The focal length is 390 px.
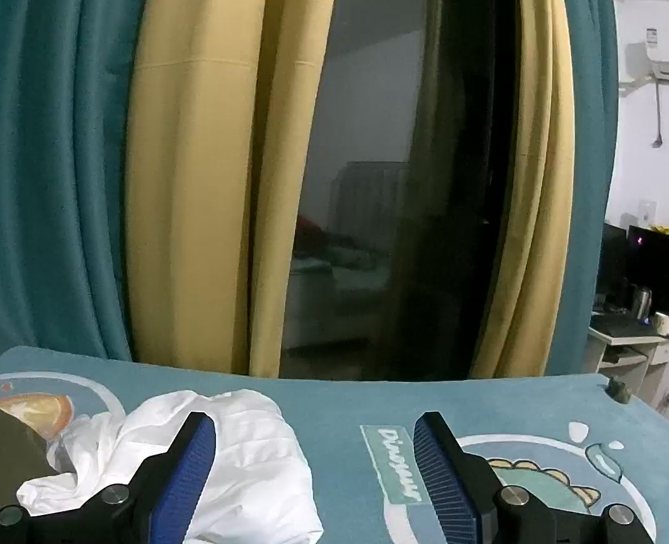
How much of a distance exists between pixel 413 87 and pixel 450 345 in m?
0.86

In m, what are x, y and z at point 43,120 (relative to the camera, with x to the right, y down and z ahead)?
(-0.397, -0.227, 0.398)

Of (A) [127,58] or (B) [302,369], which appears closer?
(A) [127,58]

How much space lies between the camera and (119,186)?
0.53m

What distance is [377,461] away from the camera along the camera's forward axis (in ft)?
1.32

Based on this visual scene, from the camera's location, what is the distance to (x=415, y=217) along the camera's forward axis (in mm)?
1285

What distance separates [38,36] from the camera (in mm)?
353

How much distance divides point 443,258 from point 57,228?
1097mm

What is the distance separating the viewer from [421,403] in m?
0.55

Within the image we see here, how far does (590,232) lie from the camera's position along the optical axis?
1.06 m

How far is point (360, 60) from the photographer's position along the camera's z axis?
1.07 m

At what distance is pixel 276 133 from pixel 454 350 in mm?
923

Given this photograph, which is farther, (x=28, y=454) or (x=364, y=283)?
(x=364, y=283)

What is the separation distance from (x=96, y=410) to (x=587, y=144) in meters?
1.41

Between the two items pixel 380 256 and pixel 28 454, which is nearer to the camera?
pixel 28 454

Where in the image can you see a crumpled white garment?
(251, 471)

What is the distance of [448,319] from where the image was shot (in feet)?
4.01

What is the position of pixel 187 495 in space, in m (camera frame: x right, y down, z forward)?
(-0.035, 0.053, 0.077)
